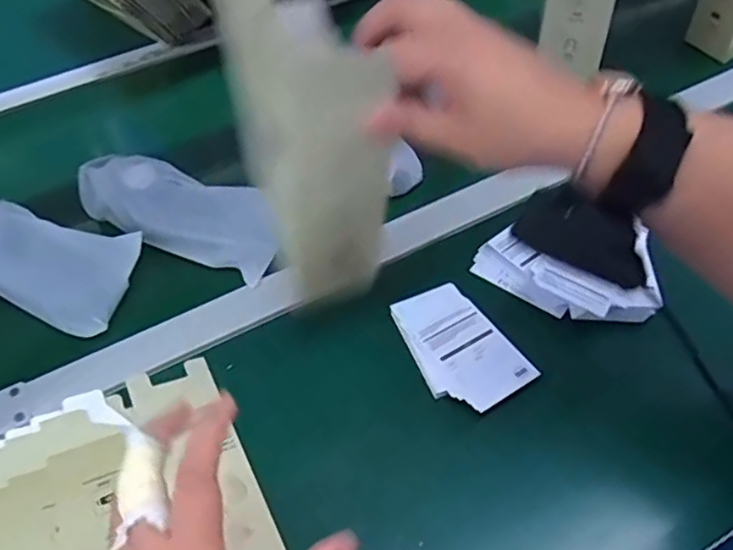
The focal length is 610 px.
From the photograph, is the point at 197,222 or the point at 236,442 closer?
the point at 236,442

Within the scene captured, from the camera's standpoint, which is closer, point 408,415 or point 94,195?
point 408,415

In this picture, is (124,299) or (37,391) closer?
(37,391)

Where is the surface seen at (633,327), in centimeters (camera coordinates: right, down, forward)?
(20.3, 3.9, 46.6)

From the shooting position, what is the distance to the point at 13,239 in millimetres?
514

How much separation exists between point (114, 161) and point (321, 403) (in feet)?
0.947

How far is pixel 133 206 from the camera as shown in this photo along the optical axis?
53.6 cm

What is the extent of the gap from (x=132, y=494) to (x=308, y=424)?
181mm

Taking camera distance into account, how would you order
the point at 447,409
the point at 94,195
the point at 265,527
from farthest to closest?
1. the point at 94,195
2. the point at 447,409
3. the point at 265,527

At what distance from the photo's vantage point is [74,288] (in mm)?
500

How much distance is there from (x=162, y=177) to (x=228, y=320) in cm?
15.5

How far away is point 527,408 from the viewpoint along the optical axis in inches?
17.03

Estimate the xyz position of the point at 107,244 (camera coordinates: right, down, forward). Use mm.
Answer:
(-222, -26, 526)

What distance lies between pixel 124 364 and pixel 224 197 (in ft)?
0.565

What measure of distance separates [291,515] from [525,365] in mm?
193

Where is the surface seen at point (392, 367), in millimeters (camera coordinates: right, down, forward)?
(19, 69, 458)

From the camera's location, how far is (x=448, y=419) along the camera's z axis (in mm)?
431

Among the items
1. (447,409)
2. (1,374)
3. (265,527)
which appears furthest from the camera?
(1,374)

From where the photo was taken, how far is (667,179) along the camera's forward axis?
11.34 inches

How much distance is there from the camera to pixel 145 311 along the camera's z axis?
536 millimetres

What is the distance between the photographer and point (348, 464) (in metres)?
0.422

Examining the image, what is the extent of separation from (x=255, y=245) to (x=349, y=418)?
181mm

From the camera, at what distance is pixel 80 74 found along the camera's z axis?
2.459 feet
